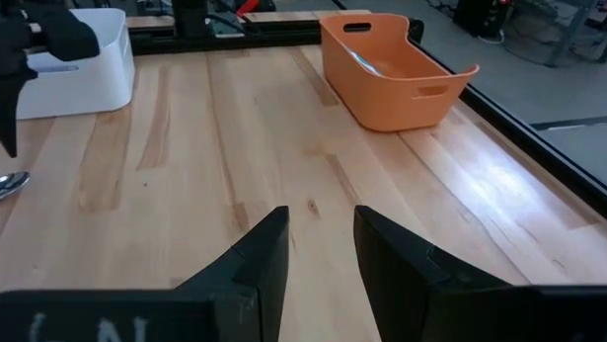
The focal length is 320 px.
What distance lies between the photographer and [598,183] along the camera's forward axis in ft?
1.072

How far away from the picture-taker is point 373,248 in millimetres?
89

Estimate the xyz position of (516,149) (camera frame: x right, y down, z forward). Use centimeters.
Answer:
(25.7, -2.6, 38.7)

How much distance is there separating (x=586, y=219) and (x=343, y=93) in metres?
0.289

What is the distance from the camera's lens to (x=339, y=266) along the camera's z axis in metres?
0.257

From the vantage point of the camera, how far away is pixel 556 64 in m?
2.670

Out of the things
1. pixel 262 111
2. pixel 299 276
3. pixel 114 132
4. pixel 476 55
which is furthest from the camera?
pixel 476 55

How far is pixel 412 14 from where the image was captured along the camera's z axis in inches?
135.69

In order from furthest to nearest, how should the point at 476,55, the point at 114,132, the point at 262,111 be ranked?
the point at 476,55, the point at 262,111, the point at 114,132

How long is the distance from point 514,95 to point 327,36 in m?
2.370

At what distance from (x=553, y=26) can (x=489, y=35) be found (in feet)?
1.670

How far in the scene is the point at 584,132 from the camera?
6.475 feet

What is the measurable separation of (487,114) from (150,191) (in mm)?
422

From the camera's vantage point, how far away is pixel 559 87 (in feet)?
7.826

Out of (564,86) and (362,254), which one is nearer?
(362,254)

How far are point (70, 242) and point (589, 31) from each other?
383.7 cm

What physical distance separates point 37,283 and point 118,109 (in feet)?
0.767

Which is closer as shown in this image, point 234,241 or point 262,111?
point 234,241

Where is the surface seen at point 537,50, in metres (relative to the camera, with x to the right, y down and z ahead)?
(2.067, -1.060, 2.825)

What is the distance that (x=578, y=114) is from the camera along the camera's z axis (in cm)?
213.2

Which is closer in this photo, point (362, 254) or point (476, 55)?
point (362, 254)

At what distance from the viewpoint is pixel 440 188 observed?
330 mm

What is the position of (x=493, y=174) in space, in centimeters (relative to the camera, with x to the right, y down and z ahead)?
(20.8, 0.4, 35.1)
